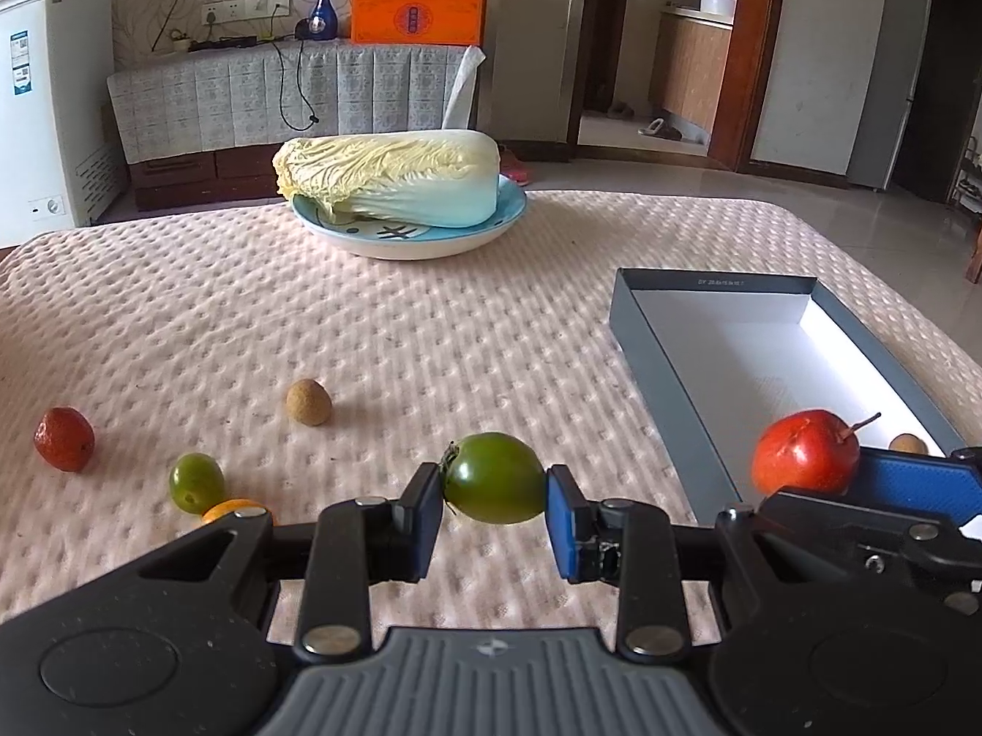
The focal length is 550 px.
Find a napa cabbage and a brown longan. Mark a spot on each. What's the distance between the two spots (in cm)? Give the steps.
Napa cabbage: at (391, 178), depth ≈ 41.4 cm
Brown longan: at (308, 402), depth ≈ 26.0 cm
Offset across the image ≈ 16.1 cm
Depth offset = 41.4 - 26.0 = 15.4 cm
Straight-line distance = sqrt(offset across the image^2 + depth offset^2) = sqrt(16.1^2 + 15.4^2) = 22.3 cm
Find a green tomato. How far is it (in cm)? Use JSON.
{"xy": [495, 477], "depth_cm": 14.4}
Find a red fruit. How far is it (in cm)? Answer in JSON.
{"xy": [63, 438], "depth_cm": 20.7}
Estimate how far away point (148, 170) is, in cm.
147.2
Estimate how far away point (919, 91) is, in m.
2.454
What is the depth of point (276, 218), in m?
0.465
